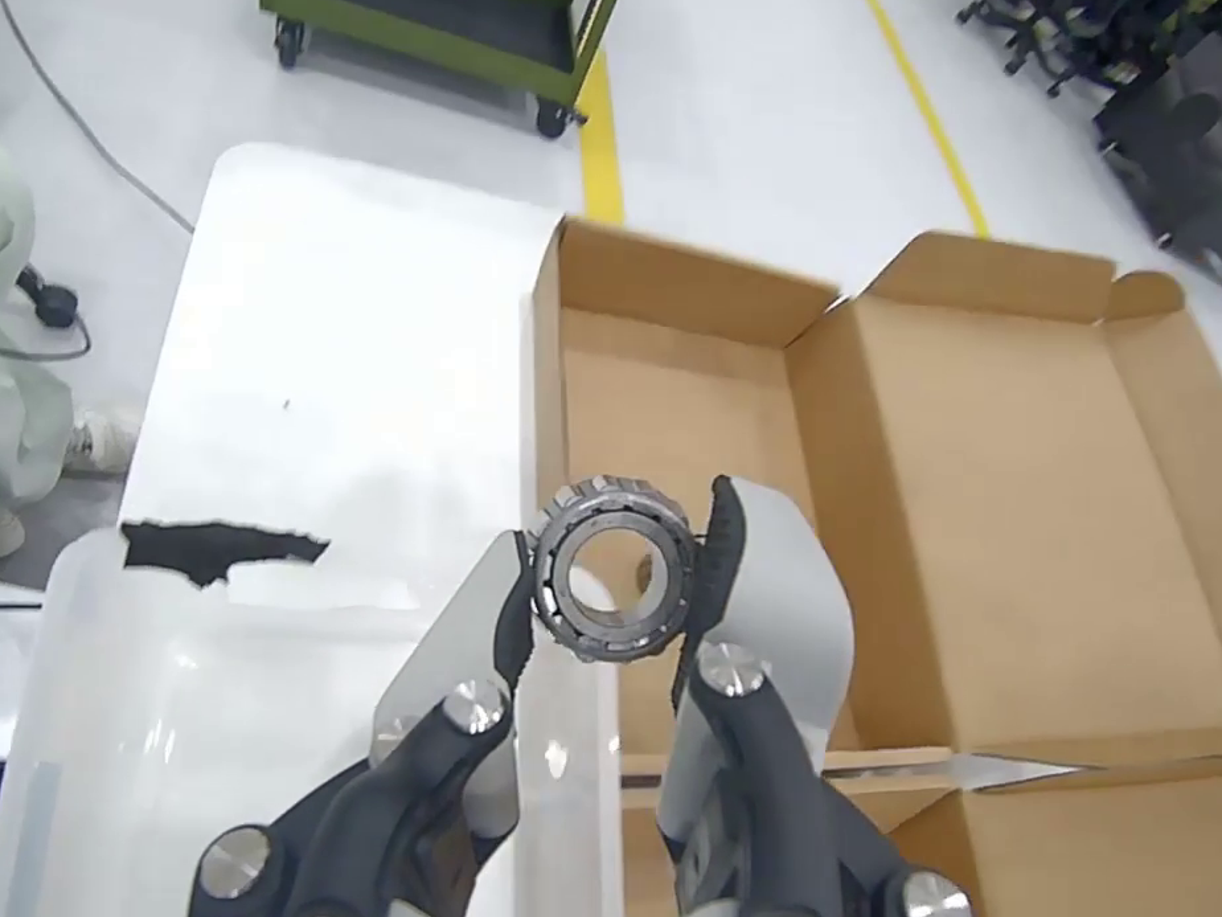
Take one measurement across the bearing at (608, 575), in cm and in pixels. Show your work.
Physical span ~ 3.7 cm
Opposite edges: (598, 661), (621, 478)
Apparent span = sqrt((621 - 598)**2 + (661 - 478)**2) = 184 px
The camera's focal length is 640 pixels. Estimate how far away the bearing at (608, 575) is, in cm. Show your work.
Distance = focal length * physical span / apparent span = 640 * 3.7 / 184 = 12.9 cm
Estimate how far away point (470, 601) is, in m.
0.11
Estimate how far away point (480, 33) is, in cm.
122.7
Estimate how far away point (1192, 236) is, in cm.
242.4
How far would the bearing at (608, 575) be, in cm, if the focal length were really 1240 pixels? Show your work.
Distance = focal length * physical span / apparent span = 1240 * 3.7 / 184 = 24.9 cm
